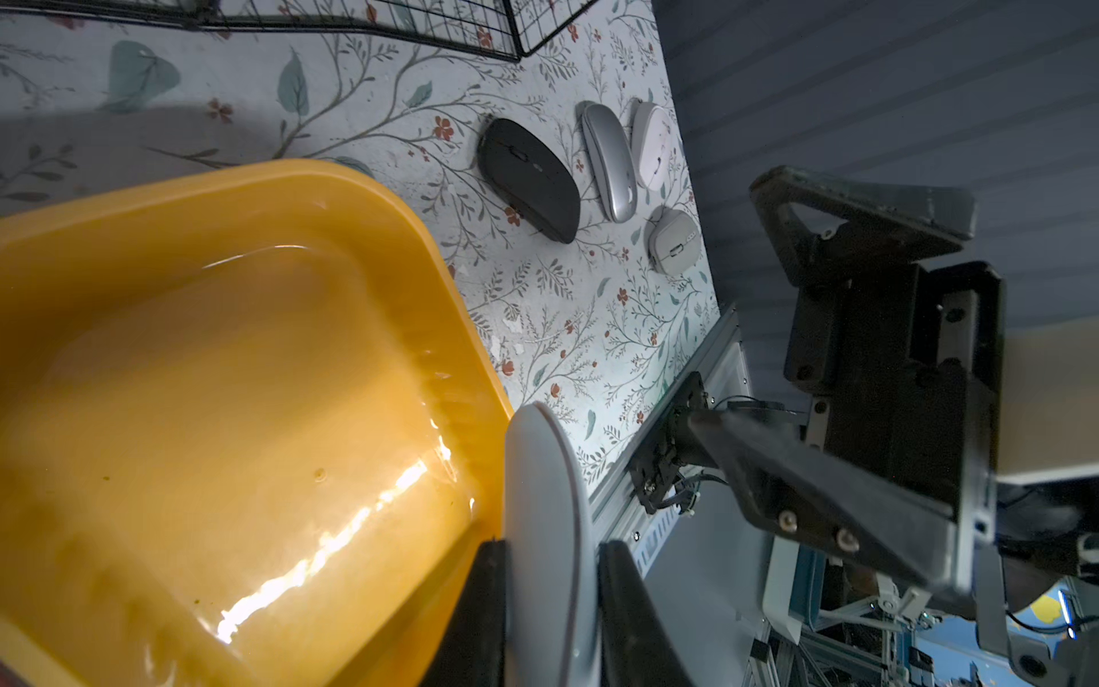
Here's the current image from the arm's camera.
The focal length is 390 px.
Operator: Which would a lidar pulse from the camera bounce back from sooner: the white mouse at (650, 146) or the black mouse at (524, 170)?
Robot: The black mouse
Operator: If a photographer sorted just the black mouse at (524, 170) and the white mouse at (650, 146) into near and far layers, would the white mouse at (650, 146) go in the foreground or the background?
Robot: The background
